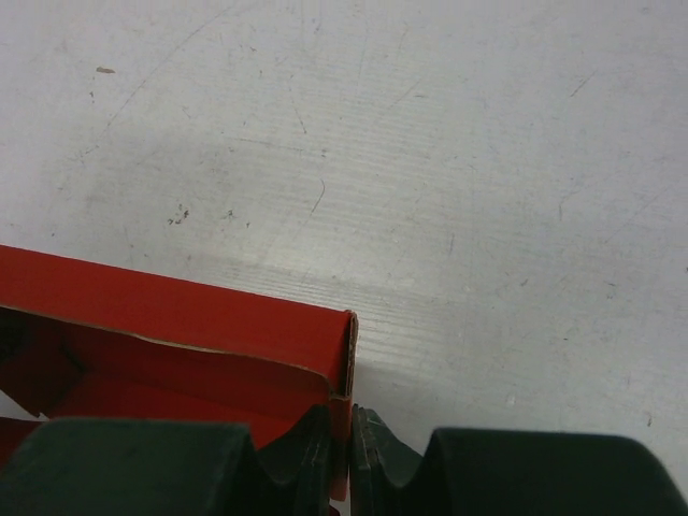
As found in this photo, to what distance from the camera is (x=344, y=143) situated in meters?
0.212

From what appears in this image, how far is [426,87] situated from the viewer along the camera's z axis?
0.709ft

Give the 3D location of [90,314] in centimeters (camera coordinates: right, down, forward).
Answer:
(-6.6, 1.5, 11.0)

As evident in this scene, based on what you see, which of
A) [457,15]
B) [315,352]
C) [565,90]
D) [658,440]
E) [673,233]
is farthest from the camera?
[457,15]

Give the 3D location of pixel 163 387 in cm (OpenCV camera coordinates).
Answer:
(-7.2, 5.3, 17.0)

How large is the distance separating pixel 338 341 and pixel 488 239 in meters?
0.111

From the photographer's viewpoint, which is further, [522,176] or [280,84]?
[280,84]

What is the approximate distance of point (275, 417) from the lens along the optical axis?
0.164 metres

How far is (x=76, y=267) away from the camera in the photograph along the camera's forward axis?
12.8 cm

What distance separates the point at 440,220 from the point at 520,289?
0.152 feet

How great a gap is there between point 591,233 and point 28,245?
0.274m

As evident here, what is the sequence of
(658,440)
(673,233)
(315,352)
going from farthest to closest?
(673,233), (658,440), (315,352)

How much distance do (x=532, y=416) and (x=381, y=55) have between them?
189 millimetres

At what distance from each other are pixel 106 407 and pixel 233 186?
113mm

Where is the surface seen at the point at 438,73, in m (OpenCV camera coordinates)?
(0.050, -0.095, 0.218)

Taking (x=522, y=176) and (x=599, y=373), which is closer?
(x=599, y=373)

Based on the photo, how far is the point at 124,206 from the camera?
21.7 centimetres

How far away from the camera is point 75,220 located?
0.217 meters

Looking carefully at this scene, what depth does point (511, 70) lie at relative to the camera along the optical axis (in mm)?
213

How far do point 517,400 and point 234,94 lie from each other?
20.4 cm

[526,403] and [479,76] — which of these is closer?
[526,403]

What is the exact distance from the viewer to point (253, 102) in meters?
0.226

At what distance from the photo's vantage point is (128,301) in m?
0.115
